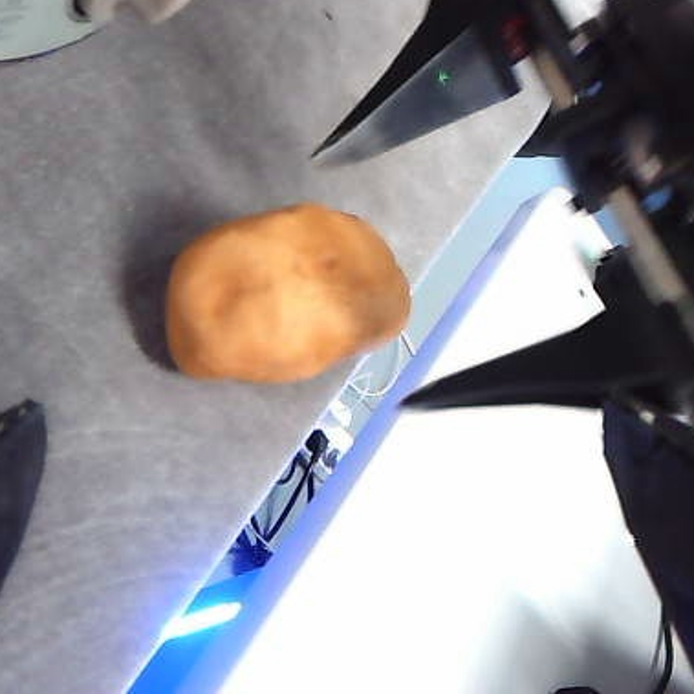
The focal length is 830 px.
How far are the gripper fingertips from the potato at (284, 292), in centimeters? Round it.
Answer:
13 cm.
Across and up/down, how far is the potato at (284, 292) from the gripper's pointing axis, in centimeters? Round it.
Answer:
Left by 1 cm; down by 3 cm.
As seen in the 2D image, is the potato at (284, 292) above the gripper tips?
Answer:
Yes.
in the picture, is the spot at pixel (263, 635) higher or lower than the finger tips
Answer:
Lower.
